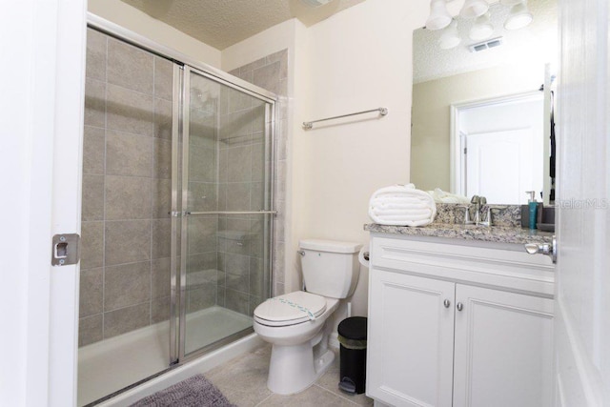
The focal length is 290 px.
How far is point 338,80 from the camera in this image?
6.72 feet

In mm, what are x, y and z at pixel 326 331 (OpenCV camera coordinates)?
(149, 888, 2008)

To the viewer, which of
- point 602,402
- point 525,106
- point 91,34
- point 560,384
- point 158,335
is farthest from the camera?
point 158,335

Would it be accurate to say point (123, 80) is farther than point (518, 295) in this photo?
Yes

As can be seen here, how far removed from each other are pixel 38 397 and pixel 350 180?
5.79 feet

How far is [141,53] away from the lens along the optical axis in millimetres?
2020

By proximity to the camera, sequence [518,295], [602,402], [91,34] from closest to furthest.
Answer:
[602,402]
[518,295]
[91,34]

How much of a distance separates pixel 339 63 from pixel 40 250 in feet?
6.68

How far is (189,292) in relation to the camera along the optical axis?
5.96 feet

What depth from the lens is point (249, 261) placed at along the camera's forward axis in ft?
7.23

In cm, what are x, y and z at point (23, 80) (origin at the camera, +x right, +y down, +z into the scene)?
(-40, -17, 41)

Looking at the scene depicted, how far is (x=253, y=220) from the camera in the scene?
7.16ft

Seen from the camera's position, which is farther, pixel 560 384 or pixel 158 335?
pixel 158 335

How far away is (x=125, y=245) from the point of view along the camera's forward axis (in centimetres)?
200

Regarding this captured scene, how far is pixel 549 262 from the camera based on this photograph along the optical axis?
0.97 metres

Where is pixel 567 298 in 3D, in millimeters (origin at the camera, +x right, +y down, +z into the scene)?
(412, 150, 453)

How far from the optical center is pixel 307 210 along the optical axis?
221 cm

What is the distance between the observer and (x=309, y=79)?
2.21m

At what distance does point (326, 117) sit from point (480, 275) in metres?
1.45

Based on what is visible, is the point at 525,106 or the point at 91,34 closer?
the point at 525,106

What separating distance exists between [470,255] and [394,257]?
305mm

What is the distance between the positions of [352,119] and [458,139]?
68 centimetres

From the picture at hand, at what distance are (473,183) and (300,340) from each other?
125 cm
